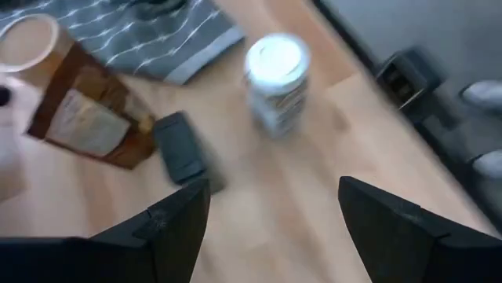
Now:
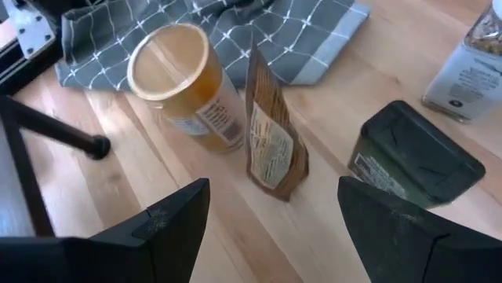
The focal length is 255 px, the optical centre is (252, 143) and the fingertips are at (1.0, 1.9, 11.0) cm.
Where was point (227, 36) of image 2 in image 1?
[127, 28]
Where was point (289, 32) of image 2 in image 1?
[180, 37]
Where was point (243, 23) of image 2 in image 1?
[146, 20]
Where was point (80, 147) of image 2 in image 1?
out of view
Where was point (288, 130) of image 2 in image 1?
[123, 116]
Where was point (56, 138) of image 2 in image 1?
out of view
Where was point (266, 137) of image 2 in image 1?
[86, 116]
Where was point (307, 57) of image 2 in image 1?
[181, 62]
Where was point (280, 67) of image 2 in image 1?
[157, 66]
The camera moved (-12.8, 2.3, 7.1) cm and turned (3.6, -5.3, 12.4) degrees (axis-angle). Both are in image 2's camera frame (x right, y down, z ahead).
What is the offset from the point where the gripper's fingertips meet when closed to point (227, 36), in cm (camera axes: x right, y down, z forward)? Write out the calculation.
Match in image 1: (127, 28)
Lens distortion: small
Without the rotation = (127, 28) rotated by (-3.6, 5.3, -12.4) degrees = (139, 76)
Disparity in x = 139 − 227 = -88 px
Pixels from centre = 139 − 252 = -113 px
Depth = (focal length × move right − pixels from centre × move ahead) / disparity = (255 × (-12.8) − (-113) × 7.1) / (-88) = (-3264 − (-802.3)) / (-88) = -2461.7 / (-88) = 28.0 cm
Right of the camera = (x − centre x) × depth / focal length = (227 − 252) × 28.0 / 255 = -2.7 cm
Down from the camera = (y − centre y) × depth / focal length = (36 − 143) × 28.0 / 255 = -11.7 cm
Offset = (right, down, depth) − fingertips = (-2.7, -11.7, 28.0) − (1.0, 1.9, 11.0) = (-3.7, -13.6, 17.0) cm
Between the fingers? no
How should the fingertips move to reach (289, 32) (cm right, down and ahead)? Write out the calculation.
Match in image 1: (180, 37)
Lens distortion: small
Without the rotation = (180, 37) rotated by (-3.6, 5.3, -12.4) degrees = (188, 72)
Disparity in x = 188 − 289 = -101 px
Pixels from centre = 188 − 252 = -64 px
Depth = (focal length × move right − pixels from centre × move ahead) / disparity = (255 × (-12.8) − (-64) × 7.1) / (-101) = (-3264 − (-454.4)) / (-101) = -2809.6 / (-101) = 27.8 cm
Right of the camera = (x − centre x) × depth / focal length = (289 − 252) × 27.8 / 255 = 4.0 cm
Down from the camera = (y − centre y) × depth / focal length = (32 − 143) × 27.8 / 255 = -12.1 cm
Offset = (right, down, depth) − fingertips = (4.0, -12.1, 27.8) − (1.0, 1.9, 11.0) = (3.0, -14.0, 16.8) cm
Between the fingers? no
